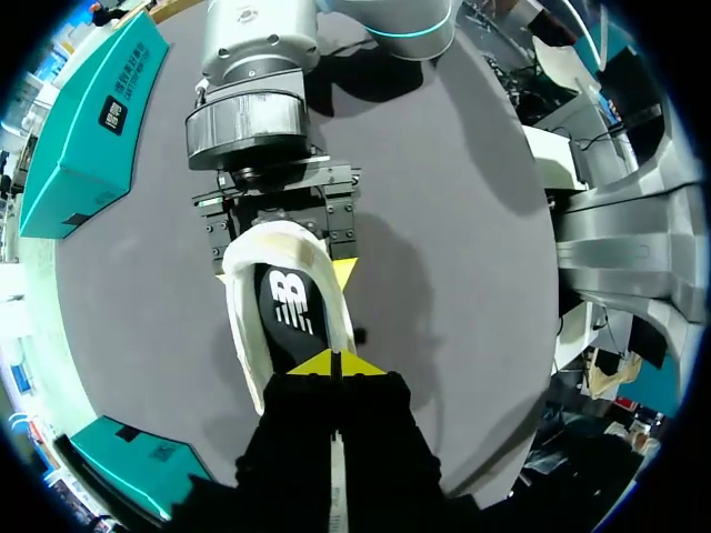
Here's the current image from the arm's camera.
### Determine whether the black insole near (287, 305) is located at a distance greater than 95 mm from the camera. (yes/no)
Yes

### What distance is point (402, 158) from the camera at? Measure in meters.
Approximately 0.242 m.

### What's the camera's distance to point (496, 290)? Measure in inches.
It's 9.8 in away.

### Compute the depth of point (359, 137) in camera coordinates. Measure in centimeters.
Close to 24.0 cm.

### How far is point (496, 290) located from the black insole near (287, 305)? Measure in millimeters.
About 243 mm, straight-line.

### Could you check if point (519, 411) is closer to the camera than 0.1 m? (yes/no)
No

